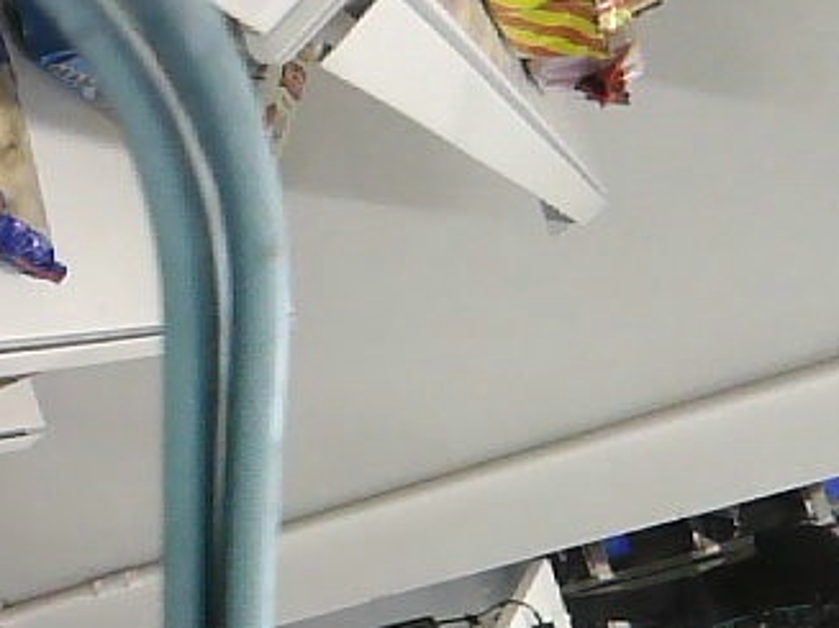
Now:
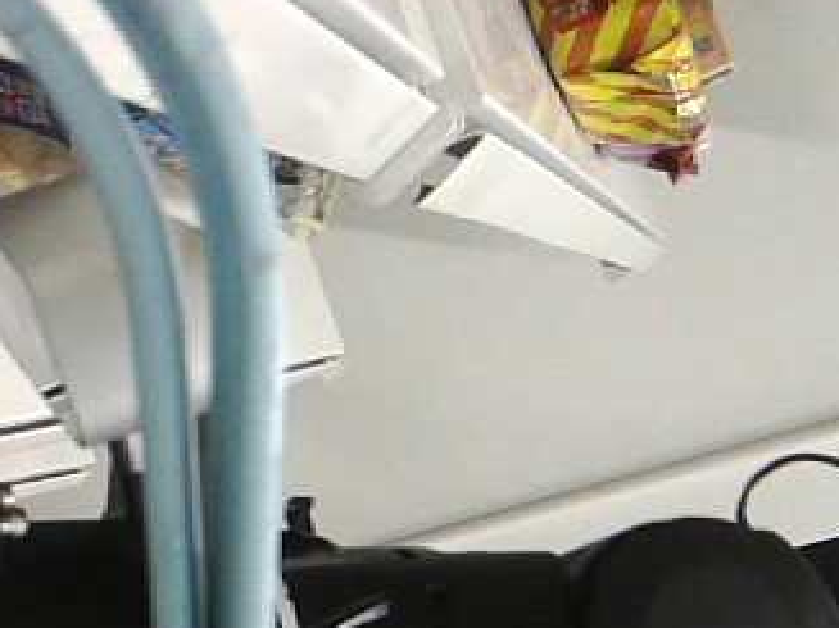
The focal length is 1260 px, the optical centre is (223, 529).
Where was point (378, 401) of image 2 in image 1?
[326, 361]
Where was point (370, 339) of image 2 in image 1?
[318, 300]
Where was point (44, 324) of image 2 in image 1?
moved
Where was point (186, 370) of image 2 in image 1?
moved
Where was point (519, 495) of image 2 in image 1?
[466, 455]
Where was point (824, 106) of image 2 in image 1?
[763, 61]
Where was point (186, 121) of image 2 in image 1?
moved
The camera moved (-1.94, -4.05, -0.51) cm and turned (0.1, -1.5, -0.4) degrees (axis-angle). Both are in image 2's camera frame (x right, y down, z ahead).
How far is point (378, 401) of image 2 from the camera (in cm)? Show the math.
Same point in image 1: (326, 361)
Lens distortion: small
Without the rotation = (326, 361) rotated by (-0.1, 1.5, 0.4) degrees = (360, 364)
Shift in y = 364 − 401 = -37 px
Pixels from centre = 364 − 529 = -165 px
Depth = (focal length × move down − pixels from centre × move ahead) ÷ shift = (1260 × (-4.05) − (-165) × (-0.51)) ÷ (-37) = (-5103 − 84.15) ÷ (-37) = -5187.15 ÷ (-37) = 140.2 cm
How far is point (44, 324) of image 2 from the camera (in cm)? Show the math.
Same point in image 1: it moved, so can't triangulate
Depth by eye ≈ 18.6 cm
